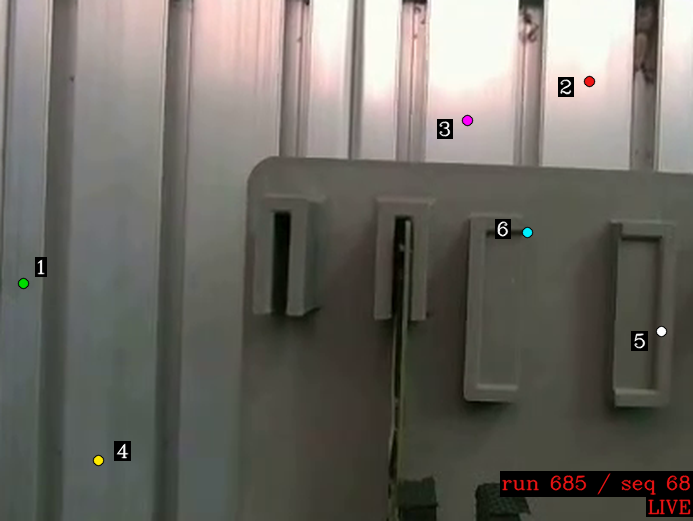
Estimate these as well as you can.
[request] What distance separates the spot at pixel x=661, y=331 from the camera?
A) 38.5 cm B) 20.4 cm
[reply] B
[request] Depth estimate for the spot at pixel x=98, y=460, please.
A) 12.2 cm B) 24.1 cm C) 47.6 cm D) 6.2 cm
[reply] B
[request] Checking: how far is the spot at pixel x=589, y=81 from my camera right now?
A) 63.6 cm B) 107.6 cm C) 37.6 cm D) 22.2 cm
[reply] D
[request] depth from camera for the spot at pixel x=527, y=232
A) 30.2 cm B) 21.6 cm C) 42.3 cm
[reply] B
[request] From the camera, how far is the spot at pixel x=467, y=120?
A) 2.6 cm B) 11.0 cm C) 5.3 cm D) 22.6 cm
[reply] D
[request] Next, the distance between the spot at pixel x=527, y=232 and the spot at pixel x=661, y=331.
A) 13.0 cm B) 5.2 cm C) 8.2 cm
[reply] B
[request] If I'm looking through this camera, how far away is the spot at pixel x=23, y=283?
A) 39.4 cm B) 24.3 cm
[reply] B
